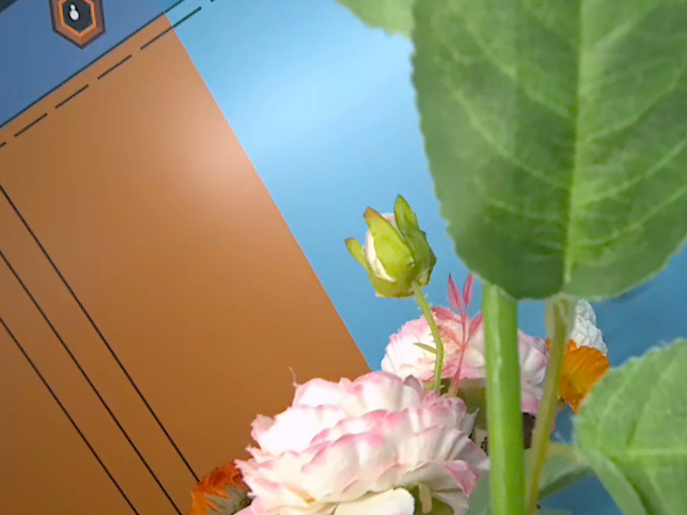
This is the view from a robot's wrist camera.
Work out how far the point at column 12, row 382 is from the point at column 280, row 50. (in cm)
38.5
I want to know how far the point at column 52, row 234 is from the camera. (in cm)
62.5
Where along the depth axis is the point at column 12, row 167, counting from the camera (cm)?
62.6
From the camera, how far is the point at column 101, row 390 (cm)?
63.2
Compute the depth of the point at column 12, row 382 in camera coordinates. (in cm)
65.5
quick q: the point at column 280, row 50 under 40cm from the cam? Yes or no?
No.
